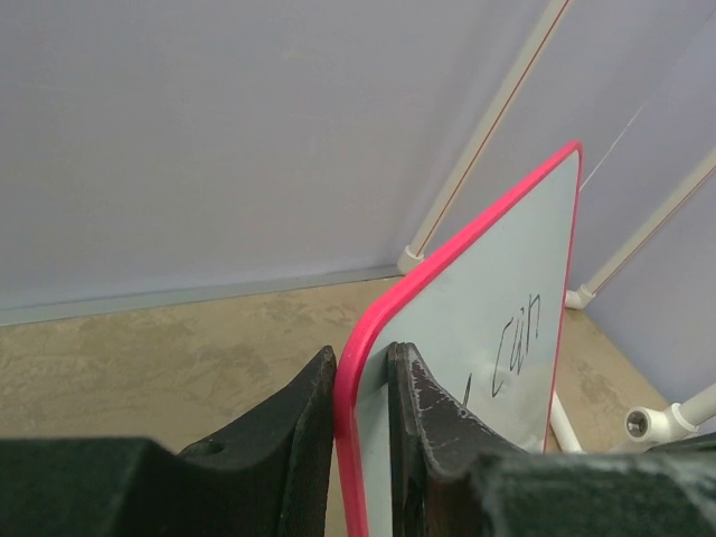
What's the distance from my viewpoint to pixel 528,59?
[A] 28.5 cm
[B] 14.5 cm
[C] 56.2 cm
[C]

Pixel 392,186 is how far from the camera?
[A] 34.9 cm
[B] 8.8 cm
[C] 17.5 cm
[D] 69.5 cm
[D]

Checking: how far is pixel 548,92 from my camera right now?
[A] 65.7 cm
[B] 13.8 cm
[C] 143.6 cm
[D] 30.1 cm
[A]

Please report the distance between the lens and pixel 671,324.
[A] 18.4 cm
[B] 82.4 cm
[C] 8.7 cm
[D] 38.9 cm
[B]

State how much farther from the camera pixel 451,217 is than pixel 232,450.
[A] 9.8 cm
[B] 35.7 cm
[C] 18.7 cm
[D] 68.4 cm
[D]

